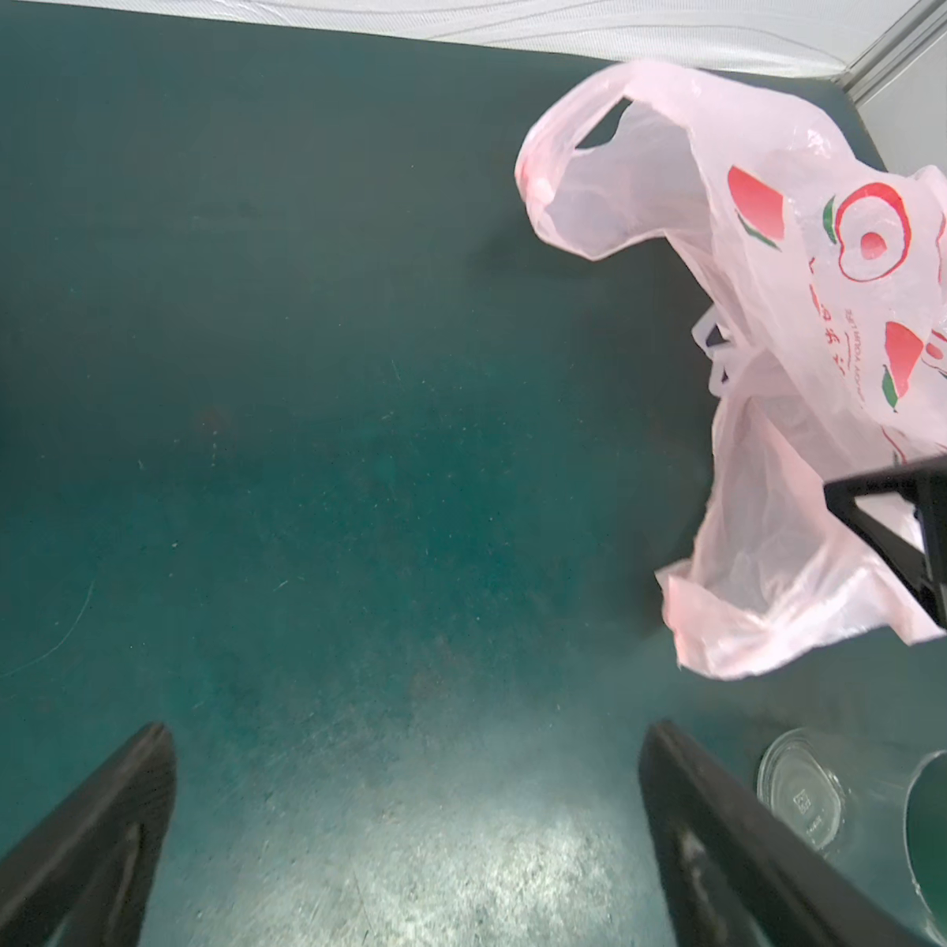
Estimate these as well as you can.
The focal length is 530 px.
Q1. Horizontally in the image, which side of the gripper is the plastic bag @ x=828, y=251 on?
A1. Right.

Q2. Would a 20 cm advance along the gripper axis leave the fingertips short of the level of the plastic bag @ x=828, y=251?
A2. Yes.

